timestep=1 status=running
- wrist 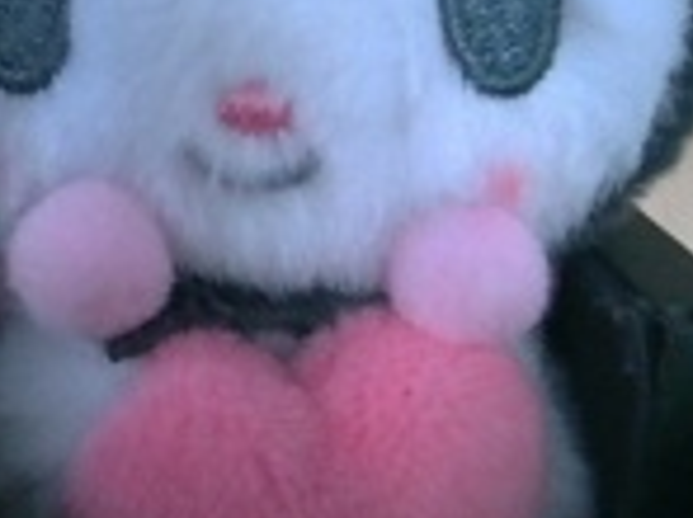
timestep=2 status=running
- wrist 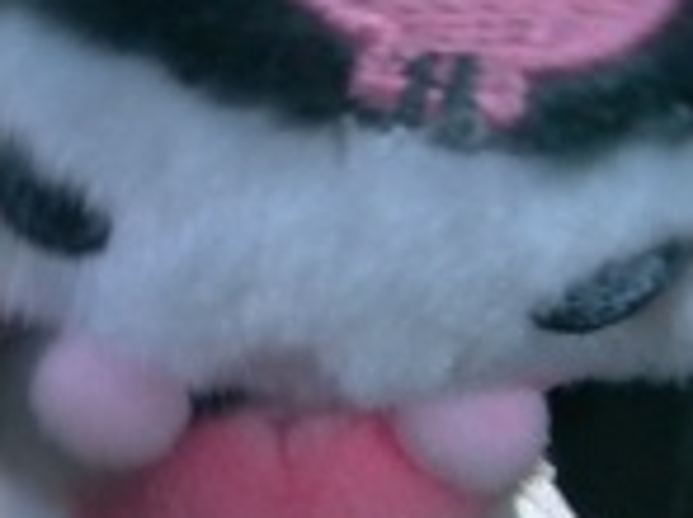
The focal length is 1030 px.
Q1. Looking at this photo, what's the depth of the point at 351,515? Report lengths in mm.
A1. Roughly 70 millimeters.

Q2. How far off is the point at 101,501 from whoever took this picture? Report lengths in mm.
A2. Approximately 71 millimeters.

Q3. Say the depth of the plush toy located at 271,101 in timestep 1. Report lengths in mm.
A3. It's roughly 70 millimeters from the lens.

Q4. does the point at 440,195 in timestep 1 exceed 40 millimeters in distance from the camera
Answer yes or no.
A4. Yes

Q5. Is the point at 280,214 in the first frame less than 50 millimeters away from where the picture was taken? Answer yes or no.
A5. No

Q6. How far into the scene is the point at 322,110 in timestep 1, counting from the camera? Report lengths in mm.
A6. About 71 millimeters.

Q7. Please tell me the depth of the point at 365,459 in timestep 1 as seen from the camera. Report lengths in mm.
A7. Somewhere near 69 millimeters.

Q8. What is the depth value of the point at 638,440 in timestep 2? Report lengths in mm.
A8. I'd estimate 82 millimeters.

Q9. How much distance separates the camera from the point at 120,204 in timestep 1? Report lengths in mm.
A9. 70 millimeters, roughly.

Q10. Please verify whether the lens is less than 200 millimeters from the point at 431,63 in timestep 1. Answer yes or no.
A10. Yes

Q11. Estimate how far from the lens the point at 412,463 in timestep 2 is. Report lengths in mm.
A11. Around 73 millimeters.

